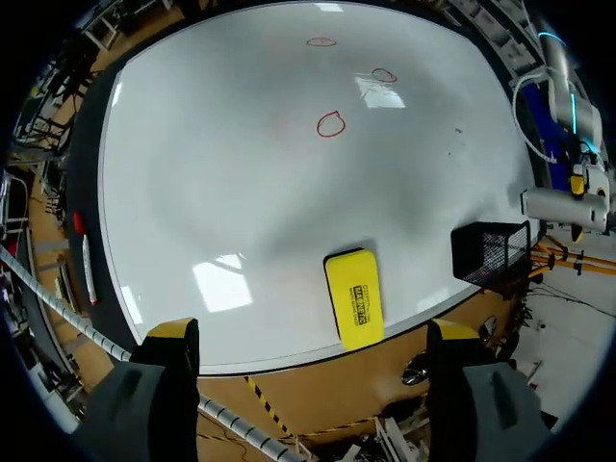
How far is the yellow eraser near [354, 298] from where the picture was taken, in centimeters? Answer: 19.3 centimeters
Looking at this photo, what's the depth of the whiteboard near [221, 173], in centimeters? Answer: 19.7 centimeters
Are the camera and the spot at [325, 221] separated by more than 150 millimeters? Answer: yep
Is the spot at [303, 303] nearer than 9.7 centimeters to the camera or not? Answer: nope
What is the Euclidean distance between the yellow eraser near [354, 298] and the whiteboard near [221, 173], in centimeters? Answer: 19.1 centimeters
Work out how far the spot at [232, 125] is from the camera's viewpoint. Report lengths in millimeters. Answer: 193 millimeters
